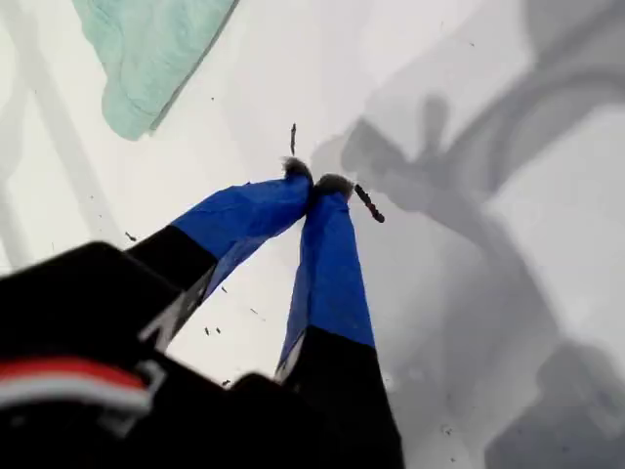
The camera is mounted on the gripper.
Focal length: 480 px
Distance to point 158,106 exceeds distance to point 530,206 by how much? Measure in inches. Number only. 3.5
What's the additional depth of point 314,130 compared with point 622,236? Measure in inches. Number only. 1.9
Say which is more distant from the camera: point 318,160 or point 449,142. point 318,160
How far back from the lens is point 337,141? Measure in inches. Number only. 6.2
